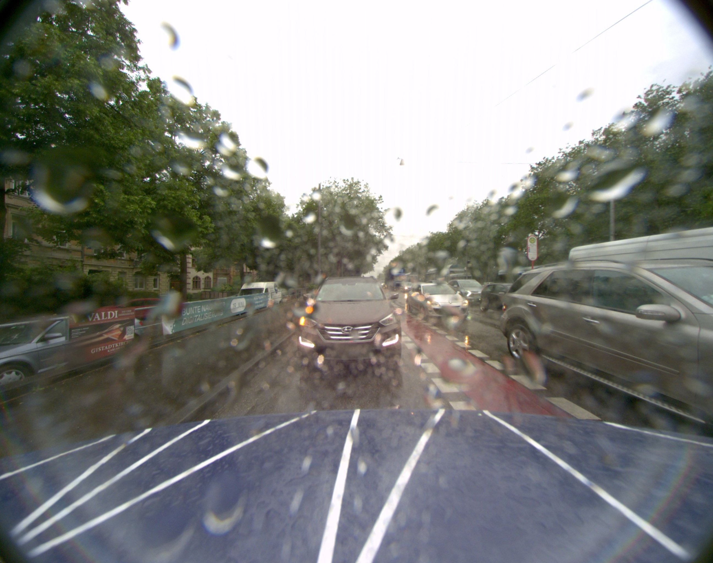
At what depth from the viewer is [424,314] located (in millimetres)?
9706

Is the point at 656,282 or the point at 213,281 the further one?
the point at 213,281

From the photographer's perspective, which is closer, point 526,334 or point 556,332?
point 556,332

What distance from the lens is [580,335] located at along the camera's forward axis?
3248mm

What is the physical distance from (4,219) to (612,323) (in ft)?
57.6

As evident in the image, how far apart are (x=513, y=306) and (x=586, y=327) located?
1594 mm

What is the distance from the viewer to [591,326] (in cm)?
310

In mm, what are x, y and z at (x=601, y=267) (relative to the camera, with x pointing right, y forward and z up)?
(6054, 6226, 415)

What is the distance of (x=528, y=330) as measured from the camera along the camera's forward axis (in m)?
4.22

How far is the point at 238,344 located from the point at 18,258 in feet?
29.5

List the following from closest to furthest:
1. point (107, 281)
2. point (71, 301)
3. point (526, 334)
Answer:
point (526, 334) < point (71, 301) < point (107, 281)

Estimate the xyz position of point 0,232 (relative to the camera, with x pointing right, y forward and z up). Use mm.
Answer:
(-13117, 9188, 1887)

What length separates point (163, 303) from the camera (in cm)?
1698

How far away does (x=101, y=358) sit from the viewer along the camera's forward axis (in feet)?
14.7

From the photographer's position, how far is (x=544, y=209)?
1392 inches

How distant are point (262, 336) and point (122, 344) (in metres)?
3.06

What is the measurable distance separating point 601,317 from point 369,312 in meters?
3.16

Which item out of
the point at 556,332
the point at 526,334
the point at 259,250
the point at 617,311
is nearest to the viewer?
the point at 617,311

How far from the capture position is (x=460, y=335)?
7.56 meters

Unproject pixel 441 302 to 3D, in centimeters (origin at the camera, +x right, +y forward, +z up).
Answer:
(316, 945, -69)

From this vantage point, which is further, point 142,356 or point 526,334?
point 142,356

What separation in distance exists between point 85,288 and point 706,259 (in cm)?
2880

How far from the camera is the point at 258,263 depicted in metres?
28.4
